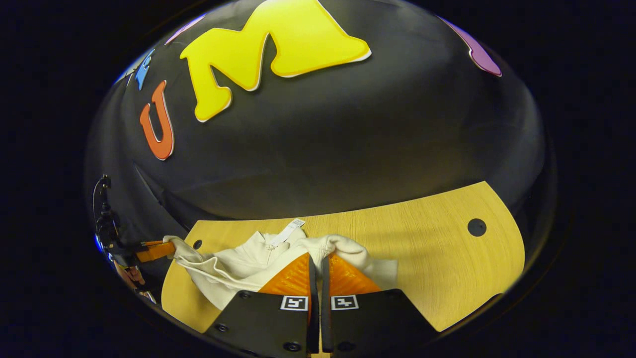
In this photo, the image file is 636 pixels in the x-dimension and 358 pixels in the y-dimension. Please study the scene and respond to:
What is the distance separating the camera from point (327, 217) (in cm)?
41.3

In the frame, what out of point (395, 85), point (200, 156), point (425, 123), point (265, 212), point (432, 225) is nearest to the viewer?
point (395, 85)

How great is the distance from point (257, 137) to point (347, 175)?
198 millimetres

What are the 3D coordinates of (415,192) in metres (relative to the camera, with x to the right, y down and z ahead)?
(0.233, 0.025, 0.337)

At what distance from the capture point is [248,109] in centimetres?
24.0

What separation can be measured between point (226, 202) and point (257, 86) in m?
0.393

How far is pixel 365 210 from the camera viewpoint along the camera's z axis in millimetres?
389

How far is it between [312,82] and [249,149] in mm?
194

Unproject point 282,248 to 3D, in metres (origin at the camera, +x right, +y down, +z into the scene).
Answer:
(-0.087, 0.177, 0.345)

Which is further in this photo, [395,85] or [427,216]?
[427,216]

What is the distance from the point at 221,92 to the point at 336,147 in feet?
0.840

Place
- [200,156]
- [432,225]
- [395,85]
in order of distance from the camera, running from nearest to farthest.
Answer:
[395,85], [432,225], [200,156]

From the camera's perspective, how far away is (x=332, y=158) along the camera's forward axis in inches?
11.65

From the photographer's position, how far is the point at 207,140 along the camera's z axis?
0.967ft

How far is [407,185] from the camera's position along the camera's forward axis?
324mm

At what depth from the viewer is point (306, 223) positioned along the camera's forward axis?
41.3cm

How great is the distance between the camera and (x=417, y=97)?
0.611 ft

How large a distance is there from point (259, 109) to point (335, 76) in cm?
14.4

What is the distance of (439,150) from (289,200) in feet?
1.213

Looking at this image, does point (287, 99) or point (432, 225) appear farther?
point (432, 225)

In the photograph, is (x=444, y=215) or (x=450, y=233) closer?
(x=450, y=233)

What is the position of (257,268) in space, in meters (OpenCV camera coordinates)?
(-0.146, 0.229, 0.308)

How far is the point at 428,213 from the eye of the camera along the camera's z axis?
0.310m
